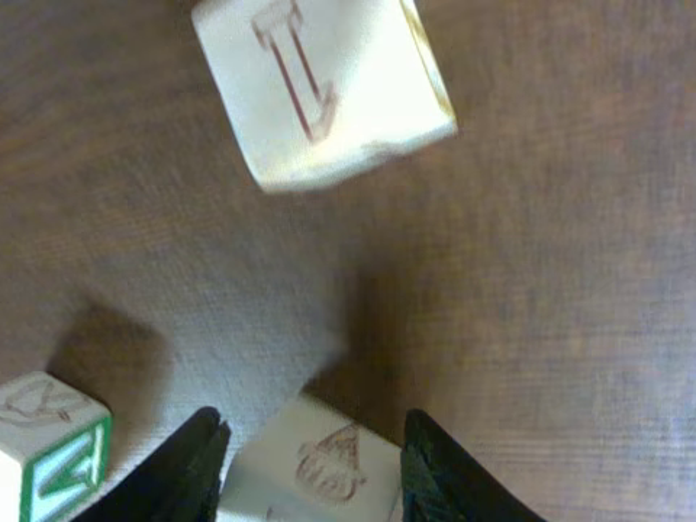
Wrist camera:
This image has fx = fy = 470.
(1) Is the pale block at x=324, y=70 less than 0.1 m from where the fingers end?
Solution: Yep
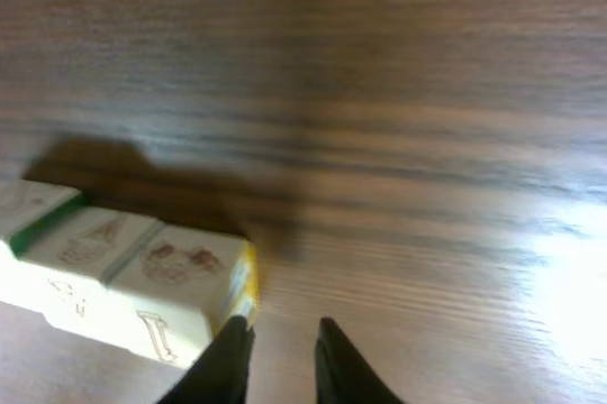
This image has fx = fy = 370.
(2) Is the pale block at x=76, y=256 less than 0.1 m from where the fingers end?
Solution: Yep
